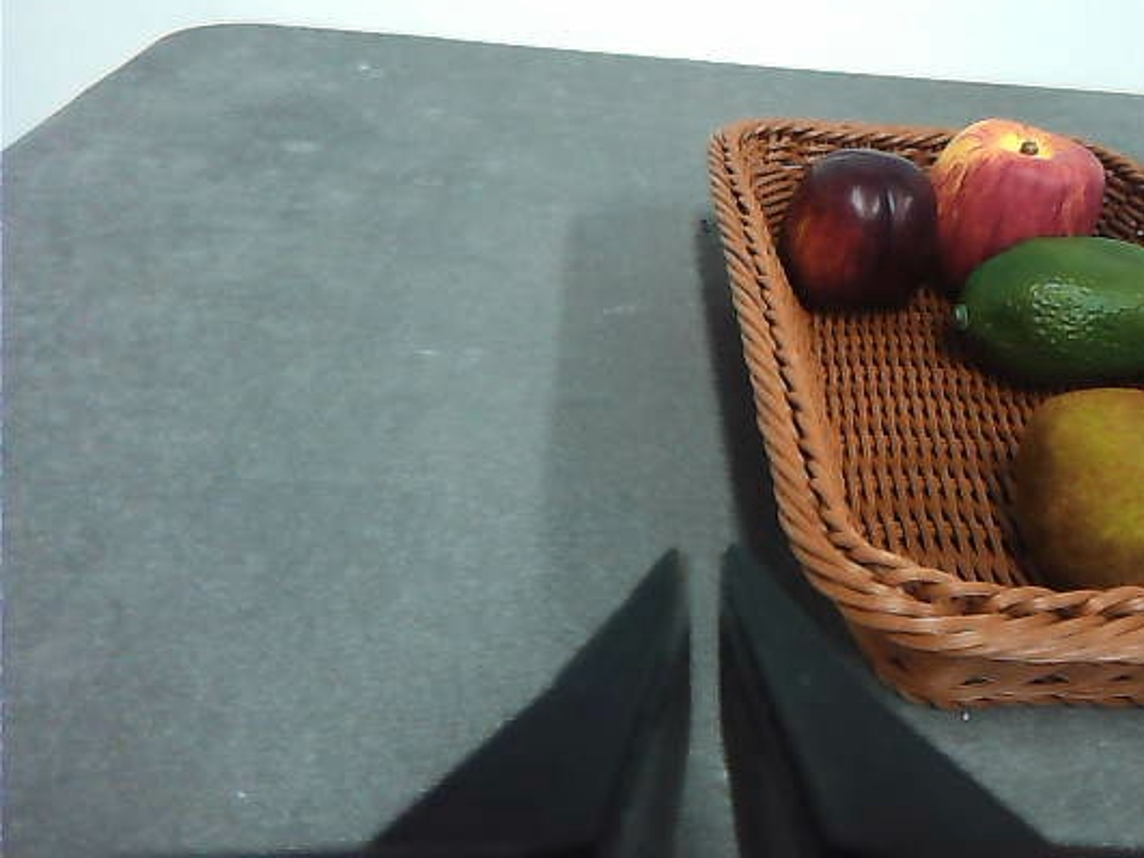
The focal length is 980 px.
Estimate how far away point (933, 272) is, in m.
0.413
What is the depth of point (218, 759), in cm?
22.0
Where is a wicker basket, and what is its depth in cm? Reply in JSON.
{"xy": [888, 436], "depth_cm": 33.3}
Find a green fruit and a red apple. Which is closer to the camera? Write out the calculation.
Green fruit: at (1061, 309), depth ≈ 33.9 cm
Red apple: at (1013, 180), depth ≈ 37.7 cm
Compare the depths: 33.9 < 37.7
Answer: green fruit
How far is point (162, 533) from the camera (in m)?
0.275
